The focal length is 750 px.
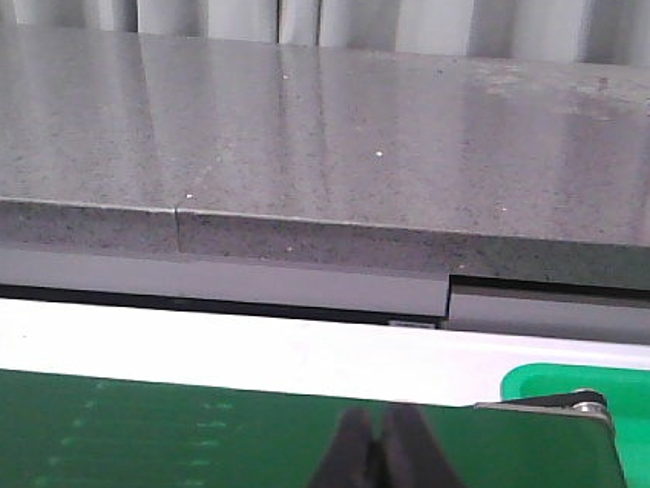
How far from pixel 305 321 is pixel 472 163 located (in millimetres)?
231

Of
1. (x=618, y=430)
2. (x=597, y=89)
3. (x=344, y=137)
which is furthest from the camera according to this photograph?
(x=597, y=89)

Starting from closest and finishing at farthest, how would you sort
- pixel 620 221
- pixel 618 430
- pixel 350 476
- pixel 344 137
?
pixel 350 476 < pixel 618 430 < pixel 620 221 < pixel 344 137

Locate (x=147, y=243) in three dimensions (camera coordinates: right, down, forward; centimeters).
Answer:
(-14.3, 0.0, 62.4)

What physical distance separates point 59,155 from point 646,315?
0.534 m

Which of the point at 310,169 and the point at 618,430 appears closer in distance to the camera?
the point at 618,430

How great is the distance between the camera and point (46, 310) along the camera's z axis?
64.9 cm

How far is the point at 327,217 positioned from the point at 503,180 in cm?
18.3

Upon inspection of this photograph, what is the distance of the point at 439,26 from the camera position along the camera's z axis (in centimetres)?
110.6

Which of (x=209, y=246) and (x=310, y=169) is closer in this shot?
(x=209, y=246)

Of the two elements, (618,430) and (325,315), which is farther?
(325,315)

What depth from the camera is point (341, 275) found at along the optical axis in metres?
0.626

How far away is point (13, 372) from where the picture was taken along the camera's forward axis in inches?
18.06

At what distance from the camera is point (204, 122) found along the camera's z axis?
0.806 m

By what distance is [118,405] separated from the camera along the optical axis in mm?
431

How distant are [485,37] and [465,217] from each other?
58.7 centimetres

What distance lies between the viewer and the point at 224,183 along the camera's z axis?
0.660m

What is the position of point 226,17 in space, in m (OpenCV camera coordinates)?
(-0.144, -0.332, 1.134)

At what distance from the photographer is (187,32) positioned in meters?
1.174

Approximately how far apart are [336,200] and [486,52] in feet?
1.943

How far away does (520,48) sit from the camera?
1.126 m

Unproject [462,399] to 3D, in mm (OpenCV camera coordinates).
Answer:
(100, 114, 544)

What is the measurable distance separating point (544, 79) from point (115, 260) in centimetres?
64.8
